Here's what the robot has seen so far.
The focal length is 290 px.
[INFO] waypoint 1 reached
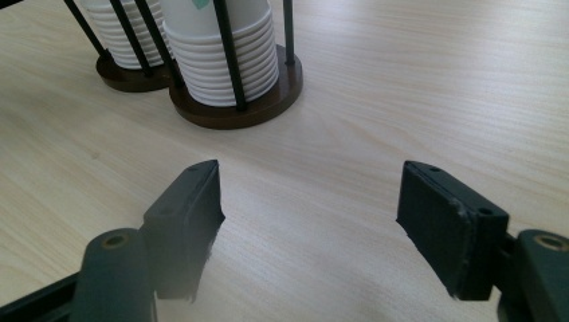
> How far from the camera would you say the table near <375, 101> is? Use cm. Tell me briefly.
About 21.6 centimetres.
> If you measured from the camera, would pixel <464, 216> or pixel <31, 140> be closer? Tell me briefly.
pixel <464, 216>
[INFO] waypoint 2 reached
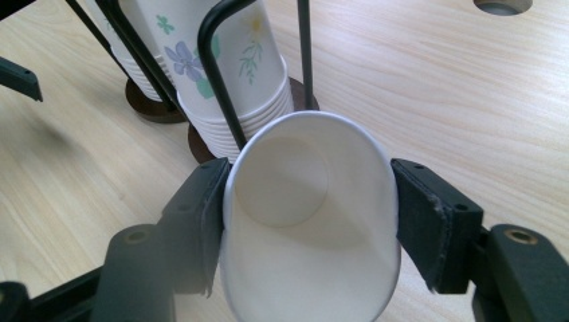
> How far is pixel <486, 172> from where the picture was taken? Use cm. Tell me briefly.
19.5 centimetres from the camera.
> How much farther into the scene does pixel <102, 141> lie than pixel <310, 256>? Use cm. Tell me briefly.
Estimated 13.4 centimetres.
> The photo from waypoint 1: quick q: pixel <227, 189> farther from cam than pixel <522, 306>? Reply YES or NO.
YES
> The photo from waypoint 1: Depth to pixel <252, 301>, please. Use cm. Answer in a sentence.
That's 13.4 centimetres.
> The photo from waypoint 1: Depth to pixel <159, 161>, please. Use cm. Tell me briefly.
19.6 centimetres, roughly.
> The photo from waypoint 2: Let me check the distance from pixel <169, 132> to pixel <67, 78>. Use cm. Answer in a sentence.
The distance is about 16.7 centimetres.
